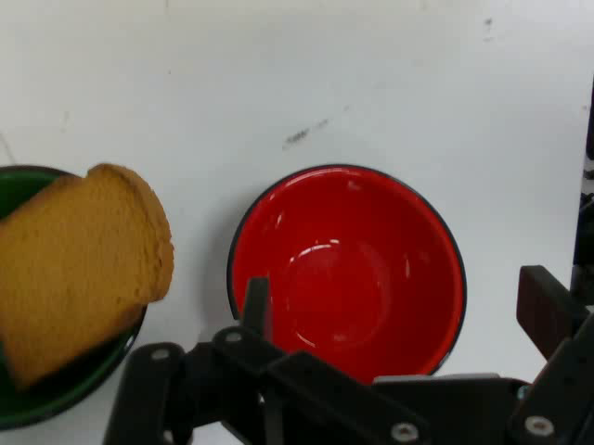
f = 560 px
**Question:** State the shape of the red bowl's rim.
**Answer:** The rim of the red bowl is round.

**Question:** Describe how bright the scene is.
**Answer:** The scene is fairly well lit, so the objects are easy to see.

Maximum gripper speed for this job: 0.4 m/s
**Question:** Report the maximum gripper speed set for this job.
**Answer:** 0.4 m/s

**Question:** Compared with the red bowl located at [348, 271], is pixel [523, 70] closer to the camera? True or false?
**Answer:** False

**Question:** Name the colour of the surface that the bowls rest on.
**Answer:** Whitish, with some dark marks

